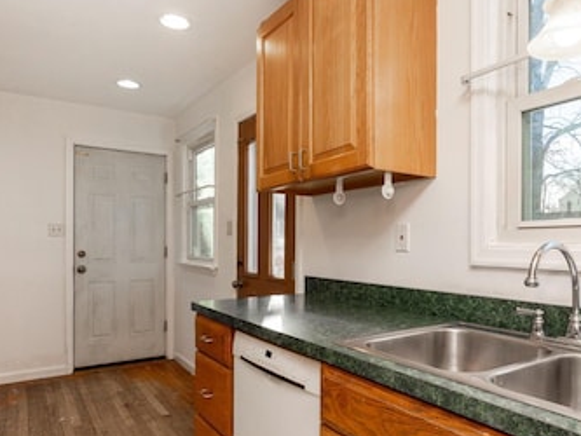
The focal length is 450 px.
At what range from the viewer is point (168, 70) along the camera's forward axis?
3.35 m

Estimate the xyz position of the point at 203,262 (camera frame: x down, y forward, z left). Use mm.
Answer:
(385, 3815, 709)

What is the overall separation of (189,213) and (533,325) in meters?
3.41

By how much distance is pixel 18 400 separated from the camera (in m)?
3.38

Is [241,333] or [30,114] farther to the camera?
[30,114]

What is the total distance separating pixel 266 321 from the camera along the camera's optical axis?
1517 mm

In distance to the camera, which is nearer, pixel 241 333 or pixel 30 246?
pixel 241 333

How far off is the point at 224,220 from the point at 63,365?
1992 mm

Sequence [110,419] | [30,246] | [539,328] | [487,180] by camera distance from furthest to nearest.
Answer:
1. [30,246]
2. [110,419]
3. [487,180]
4. [539,328]

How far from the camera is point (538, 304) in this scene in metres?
1.29

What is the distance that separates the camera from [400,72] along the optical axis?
5.28 feet

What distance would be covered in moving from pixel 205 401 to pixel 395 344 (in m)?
1.00

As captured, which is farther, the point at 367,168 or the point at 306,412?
the point at 367,168

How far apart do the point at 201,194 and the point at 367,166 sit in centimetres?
271

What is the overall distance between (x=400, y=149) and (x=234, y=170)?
1.88 metres

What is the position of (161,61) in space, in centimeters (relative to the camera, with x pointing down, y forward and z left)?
(-105, 320, 85)

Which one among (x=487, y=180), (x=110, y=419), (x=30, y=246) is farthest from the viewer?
(x=30, y=246)

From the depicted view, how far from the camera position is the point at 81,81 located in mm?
3603

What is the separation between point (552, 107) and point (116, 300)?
153 inches

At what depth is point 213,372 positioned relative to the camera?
5.97 ft

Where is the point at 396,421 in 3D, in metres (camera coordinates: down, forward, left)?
(0.44, 0.93, -0.24)

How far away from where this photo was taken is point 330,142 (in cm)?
169

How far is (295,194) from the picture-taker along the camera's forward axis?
2.42 m
